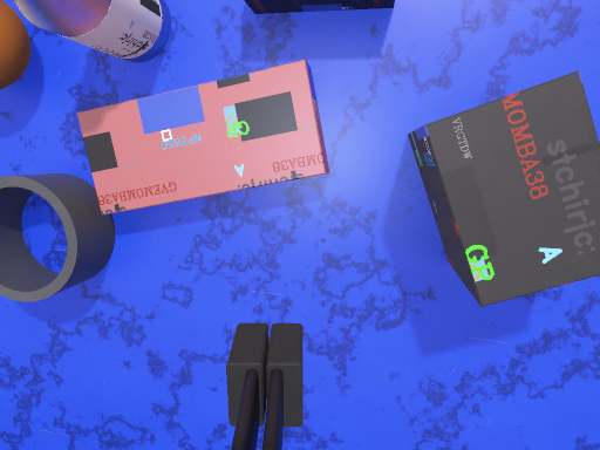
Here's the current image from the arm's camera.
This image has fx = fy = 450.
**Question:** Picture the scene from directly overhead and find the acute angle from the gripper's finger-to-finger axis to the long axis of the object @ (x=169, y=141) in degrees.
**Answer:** 11 degrees

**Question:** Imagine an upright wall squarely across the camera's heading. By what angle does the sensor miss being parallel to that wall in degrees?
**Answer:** 78 degrees

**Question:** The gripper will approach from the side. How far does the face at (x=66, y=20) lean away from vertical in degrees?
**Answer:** 30 degrees

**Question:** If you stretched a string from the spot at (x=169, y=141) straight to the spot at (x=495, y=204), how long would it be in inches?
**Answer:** 8.3 inches

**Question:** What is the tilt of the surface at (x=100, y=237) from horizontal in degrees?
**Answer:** 90 degrees

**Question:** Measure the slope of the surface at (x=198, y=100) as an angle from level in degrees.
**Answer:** 0 degrees

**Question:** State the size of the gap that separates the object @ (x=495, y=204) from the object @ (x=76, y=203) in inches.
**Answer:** 9.3 inches

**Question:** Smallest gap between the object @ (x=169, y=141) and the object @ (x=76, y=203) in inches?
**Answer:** 0.4 inches

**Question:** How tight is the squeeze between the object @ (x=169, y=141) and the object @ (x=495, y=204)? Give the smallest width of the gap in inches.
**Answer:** 2.3 inches

